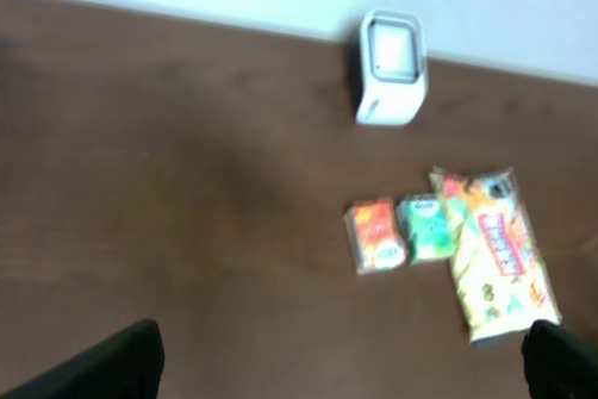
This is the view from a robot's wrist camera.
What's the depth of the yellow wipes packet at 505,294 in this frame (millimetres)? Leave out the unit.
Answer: 444
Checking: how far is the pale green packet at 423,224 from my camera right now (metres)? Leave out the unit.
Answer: 0.461
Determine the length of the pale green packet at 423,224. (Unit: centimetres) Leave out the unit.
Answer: 7.9
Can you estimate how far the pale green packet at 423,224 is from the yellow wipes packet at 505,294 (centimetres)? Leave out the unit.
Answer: 12.3
